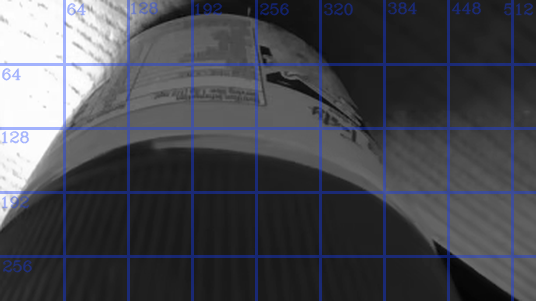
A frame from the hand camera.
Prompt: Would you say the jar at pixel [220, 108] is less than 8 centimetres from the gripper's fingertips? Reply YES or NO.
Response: YES

